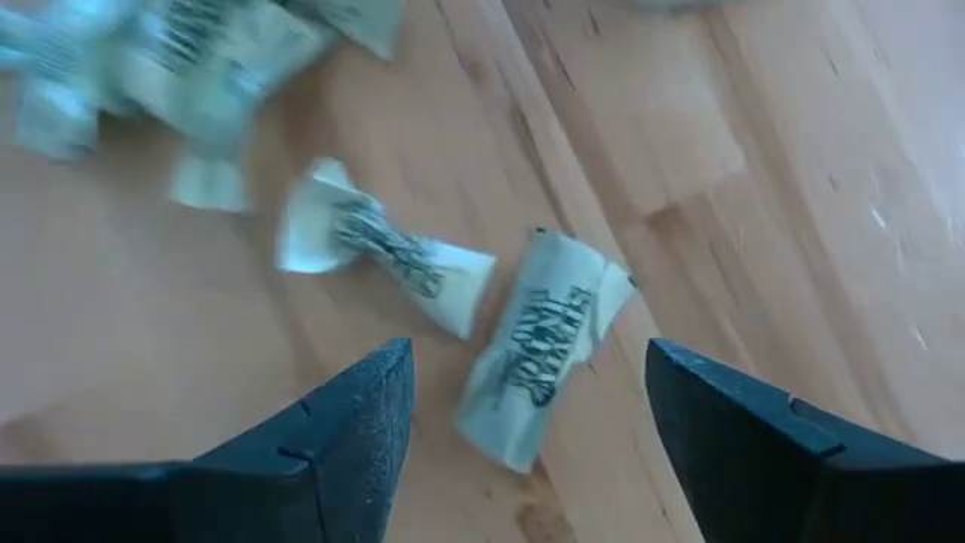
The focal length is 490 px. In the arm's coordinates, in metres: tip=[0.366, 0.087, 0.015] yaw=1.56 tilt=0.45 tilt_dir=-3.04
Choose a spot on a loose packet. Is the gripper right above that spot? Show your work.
Loose packet: at (546, 362)
Going straight down, the gripper lands at: (533, 351)
Error right in the picture: about 0.003 m
Error up in the picture: about -0.003 m
Picture right, in the arm's axes = (cos(yaw), sin(yaw)) = (cos(1.56), sin(1.56)) = (0.011, 1.000)
Picture up, in the arm's axes = (-sin(yaw), cos(yaw)) = (-1.000, 0.011)
Move = error right * picture right + error up * picture up = 0.003 * (0.011, 1.000) + (-0.003) * (-1.000, 0.011) = (0.003, 0.003) m
Goal = tip + move = (0.366, 0.087) + (0.003, 0.003) = (0.369, 0.090) m
Distance to move = sqrt(0.003^2 + 0.003^2) = 0.004 m
Lined up (within 0.02 m)? 0.004 < 0.02, so yes
